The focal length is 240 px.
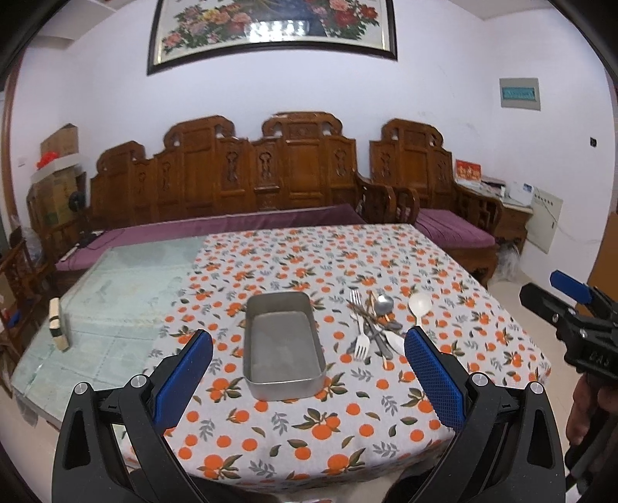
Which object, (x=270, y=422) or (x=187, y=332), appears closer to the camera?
(x=270, y=422)

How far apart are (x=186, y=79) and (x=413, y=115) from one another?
1648 mm

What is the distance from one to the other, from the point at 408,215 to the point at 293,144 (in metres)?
0.859

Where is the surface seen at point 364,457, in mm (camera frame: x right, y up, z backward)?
(74, -258, -232)

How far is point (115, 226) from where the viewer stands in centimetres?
137.5

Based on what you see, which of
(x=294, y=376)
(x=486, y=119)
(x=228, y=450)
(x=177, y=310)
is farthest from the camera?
(x=486, y=119)

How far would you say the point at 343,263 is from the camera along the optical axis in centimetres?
67.7

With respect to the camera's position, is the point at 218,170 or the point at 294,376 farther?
the point at 218,170

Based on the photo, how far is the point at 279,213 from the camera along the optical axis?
1422mm

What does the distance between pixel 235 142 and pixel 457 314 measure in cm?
151.3

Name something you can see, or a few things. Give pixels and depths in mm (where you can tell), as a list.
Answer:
- empty rectangular metal tray [282,343]: 423 mm
- orange-print tablecloth [347,425]: 280 mm
- small block [58,323]
- white plastic spoon [418,305]: 508 mm
- carved wooden sofa [251,185]: 1443 mm

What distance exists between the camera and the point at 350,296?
546 mm

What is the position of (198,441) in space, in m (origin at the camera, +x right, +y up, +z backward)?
(-0.158, -0.255, -0.242)

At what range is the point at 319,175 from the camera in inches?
57.74

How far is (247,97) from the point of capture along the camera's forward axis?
1.254 m

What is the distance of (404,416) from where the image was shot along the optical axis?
282 mm

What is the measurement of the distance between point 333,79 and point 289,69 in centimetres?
30.4

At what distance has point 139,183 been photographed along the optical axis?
133.0 centimetres
